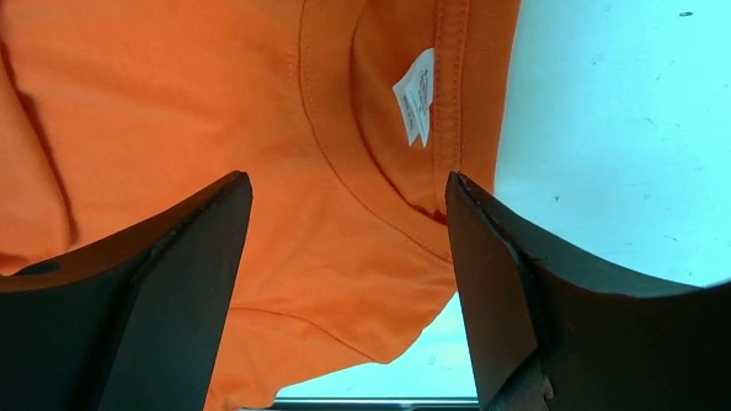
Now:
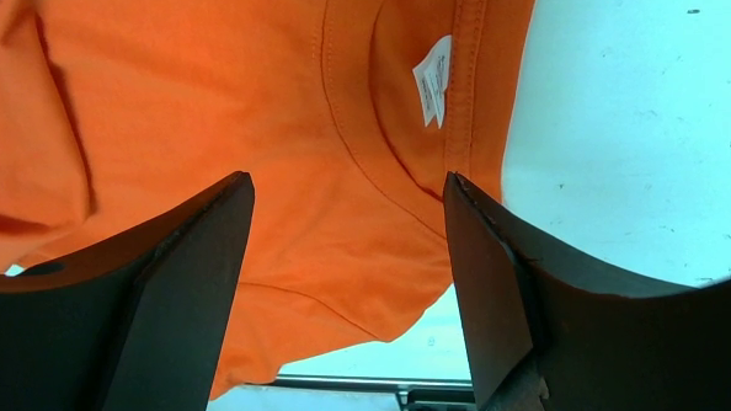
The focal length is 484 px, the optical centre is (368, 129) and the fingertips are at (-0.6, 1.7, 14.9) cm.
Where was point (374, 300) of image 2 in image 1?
[369, 321]
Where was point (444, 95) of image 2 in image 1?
[430, 110]
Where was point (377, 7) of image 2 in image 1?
[353, 22]
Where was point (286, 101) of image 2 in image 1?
[265, 122]
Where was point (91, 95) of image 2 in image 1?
[64, 122]
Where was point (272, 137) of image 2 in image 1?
[254, 158]
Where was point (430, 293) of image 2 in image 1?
[426, 312]
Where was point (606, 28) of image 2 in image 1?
[595, 35]
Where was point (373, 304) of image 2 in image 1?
[368, 325]
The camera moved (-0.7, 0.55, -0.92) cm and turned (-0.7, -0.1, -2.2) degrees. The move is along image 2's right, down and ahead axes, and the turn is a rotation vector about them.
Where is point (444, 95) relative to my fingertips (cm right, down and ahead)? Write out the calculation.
Match in image 1: (430, 110)
Lens distortion: small, but the point shifts too little to triangulate reliably
Estimated depth ~ 20.7 cm
Right of the camera = (x - centre x) * depth / focal length = (444 - 368) * 20.7 / 484 = 3.3 cm
Down from the camera = (y - centre y) * depth / focal length = (95 - 129) * 20.7 / 484 = -1.5 cm
From the fingertips = (right, down, depth) - fingertips = (3.3, -1.5, 20.7) - (-0.6, 1.7, 14.9) = (3.9, -3.2, 5.8) cm
Between the fingers? no
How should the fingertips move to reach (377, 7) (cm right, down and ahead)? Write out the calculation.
Match in image 1: (353, 22)
Lens distortion: small
Corrected for the turn = (353, 22) rotated by (0.7, 0.1, 2.2) degrees = (358, 15)
Parallax in x = 358 - 377 = -19 px
Pixels from centre = 358 - 368 = -10 px
Depth = (focal length * move right - pixels from centre * move ahead) / parallax = (484 * (-0.7) - (-10) * (-0.92)) / (-19) = (-338.8 - 9.2) / (-19) = -348 / (-19) = 18.3 cm
Right of the camera = (x - centre x) * depth / focal length = (377 - 368) * 18.3 / 484 = 0.3 cm
Down from the camera = (y - centre y) * depth / focal length = (7 - 129) * 18.3 / 484 = -4.6 cm
From the fingertips = (right, down, depth) - fingertips = (0.3, -4.6, 18.3) - (-0.6, 1.7, 14.9) = (0.9, -6.3, 3.4) cm
Between the fingers? no
